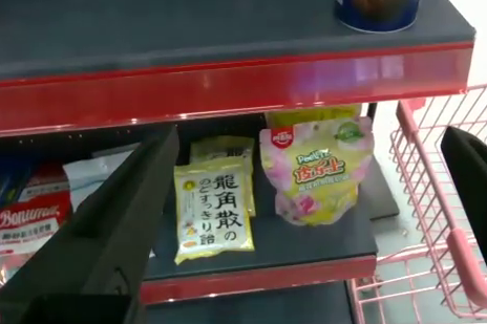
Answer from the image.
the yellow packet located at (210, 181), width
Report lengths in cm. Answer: Looks like 12.1cm.
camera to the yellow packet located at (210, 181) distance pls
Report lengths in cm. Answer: 64.4cm.
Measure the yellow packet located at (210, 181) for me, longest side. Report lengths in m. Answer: 0.173m, roughly.
